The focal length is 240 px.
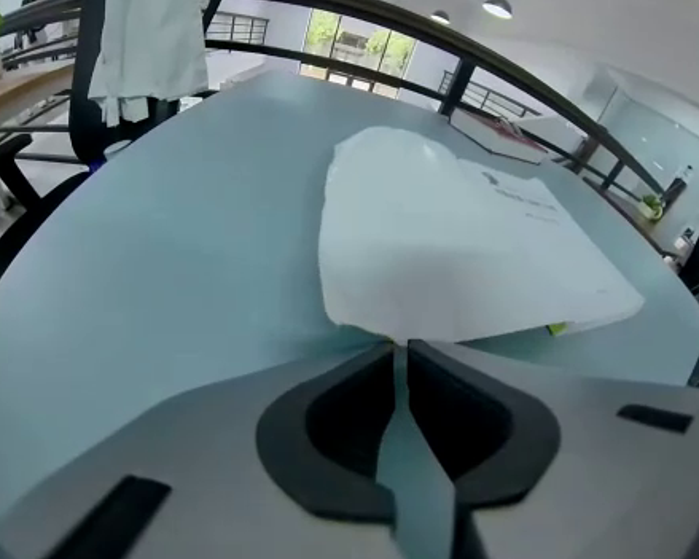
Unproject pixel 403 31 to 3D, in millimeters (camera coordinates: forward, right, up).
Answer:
(494, 131, 771)

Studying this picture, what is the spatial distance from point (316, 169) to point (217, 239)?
12.7 centimetres

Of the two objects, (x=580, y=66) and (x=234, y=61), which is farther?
(x=234, y=61)

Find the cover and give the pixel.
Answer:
[451, 233]

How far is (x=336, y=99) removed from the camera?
416mm

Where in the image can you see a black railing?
(370, 2)

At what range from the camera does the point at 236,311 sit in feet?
0.43

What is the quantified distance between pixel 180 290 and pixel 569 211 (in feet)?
1.94

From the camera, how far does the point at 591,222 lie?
34.6 centimetres

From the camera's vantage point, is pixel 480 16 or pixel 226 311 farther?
pixel 480 16

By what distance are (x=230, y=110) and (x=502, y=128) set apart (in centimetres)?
61.2

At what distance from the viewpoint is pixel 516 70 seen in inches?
20.97

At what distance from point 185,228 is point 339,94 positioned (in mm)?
487

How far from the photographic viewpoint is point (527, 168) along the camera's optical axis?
18.05 inches

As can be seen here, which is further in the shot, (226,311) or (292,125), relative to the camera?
(292,125)

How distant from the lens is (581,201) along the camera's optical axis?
1.382ft

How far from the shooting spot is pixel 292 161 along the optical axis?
0.23 metres

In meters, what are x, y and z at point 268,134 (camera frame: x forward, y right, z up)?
(0.259, -0.106, 0.170)

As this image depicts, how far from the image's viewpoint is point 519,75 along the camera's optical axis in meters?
0.54
